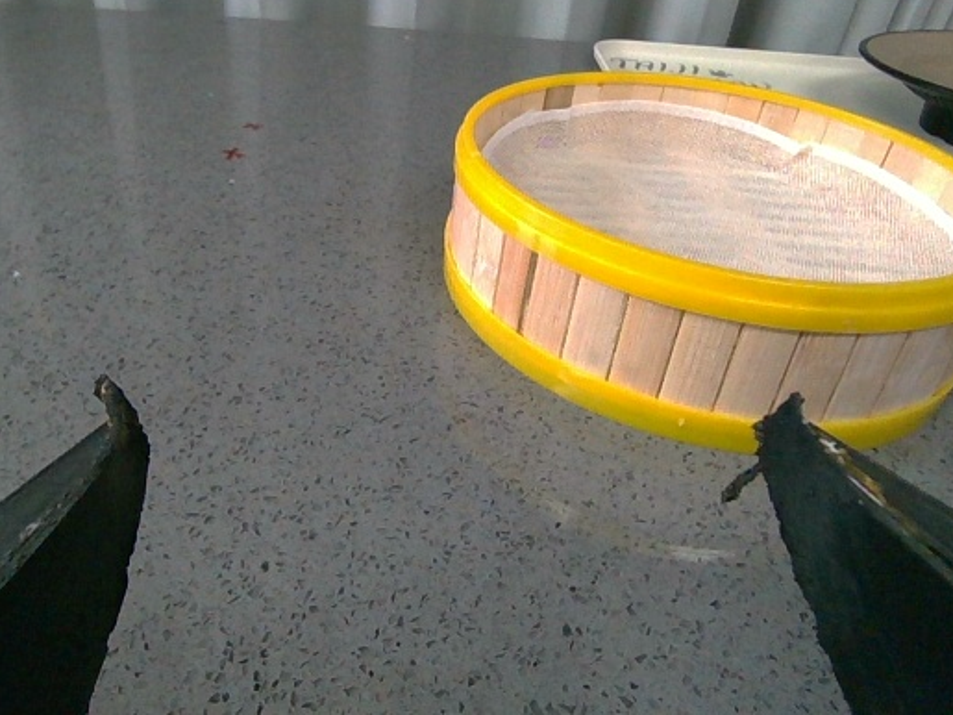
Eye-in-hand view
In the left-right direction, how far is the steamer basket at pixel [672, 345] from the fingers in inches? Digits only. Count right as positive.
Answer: 3.4
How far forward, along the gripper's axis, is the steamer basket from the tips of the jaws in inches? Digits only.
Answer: 4.7
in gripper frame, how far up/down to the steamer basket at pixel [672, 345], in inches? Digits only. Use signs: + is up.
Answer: -2.7
